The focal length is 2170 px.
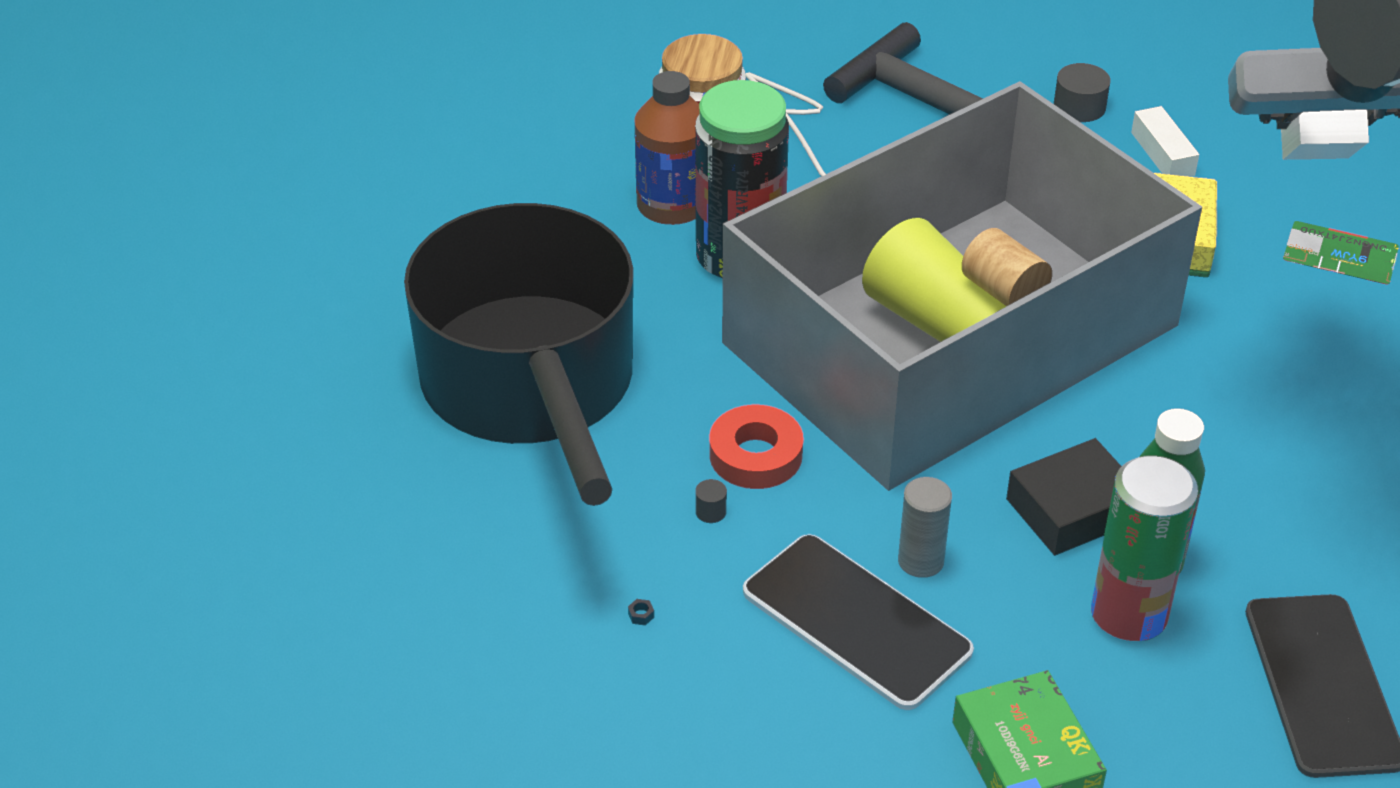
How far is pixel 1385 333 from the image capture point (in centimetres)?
170.4

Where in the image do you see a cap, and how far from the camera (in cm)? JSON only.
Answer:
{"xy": [1082, 91], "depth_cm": 188.3}

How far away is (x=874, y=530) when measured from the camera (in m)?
1.552

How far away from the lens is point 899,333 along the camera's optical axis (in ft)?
5.574

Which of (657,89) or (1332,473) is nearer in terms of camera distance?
(1332,473)

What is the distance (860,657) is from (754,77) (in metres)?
0.673

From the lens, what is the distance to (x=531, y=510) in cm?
156.6

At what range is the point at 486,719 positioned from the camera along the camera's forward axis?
1.430 metres

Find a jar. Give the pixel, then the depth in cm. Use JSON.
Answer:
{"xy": [737, 160], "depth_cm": 165.6}

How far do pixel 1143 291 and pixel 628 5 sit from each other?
0.629 m

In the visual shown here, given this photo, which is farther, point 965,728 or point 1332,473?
point 1332,473

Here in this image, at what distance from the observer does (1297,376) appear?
166.8cm

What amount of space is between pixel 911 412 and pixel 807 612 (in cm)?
16.5

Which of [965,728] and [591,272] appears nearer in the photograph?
[965,728]

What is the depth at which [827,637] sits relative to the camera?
1.470 meters

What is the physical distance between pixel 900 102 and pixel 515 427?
1.741 ft

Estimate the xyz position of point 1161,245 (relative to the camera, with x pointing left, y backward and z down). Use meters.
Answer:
(-0.345, -1.622, -0.111)

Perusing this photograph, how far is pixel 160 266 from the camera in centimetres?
176.1

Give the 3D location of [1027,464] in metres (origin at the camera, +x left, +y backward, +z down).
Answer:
(-0.235, -1.557, 0.051)
